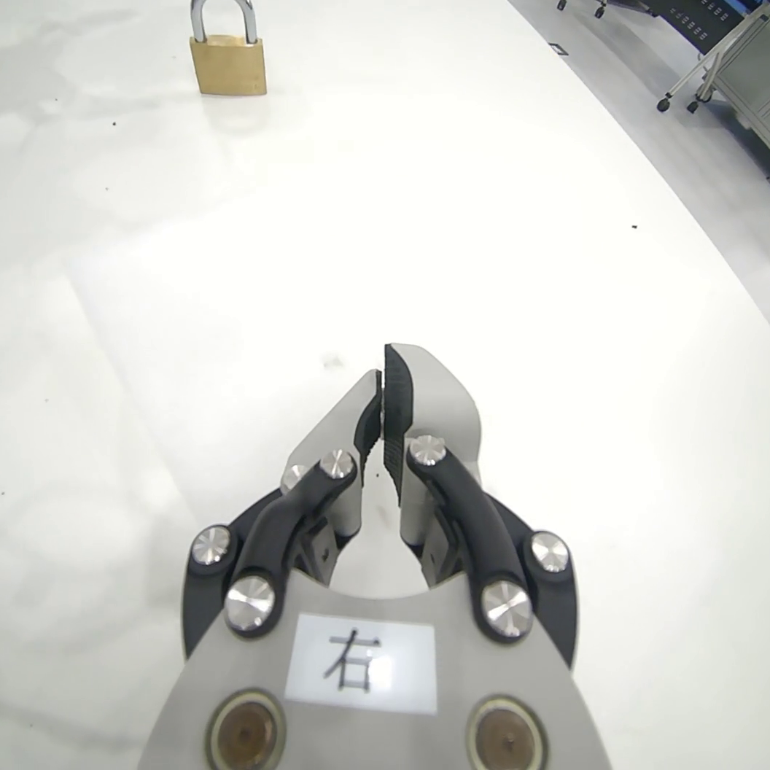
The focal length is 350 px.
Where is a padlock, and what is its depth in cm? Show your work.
Position in the image: (229, 59)
Edges: (190, 48), (263, 48)
Apparent size = 263 - 190 = 73 px
Physical size ≈ 4.6 cm
Distance from the camera = focal length · physical size / apparent size = 350 · 4.6 / 73 = 22.1 cm
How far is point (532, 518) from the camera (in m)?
0.166
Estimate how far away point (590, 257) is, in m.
0.234
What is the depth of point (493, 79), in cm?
28.9
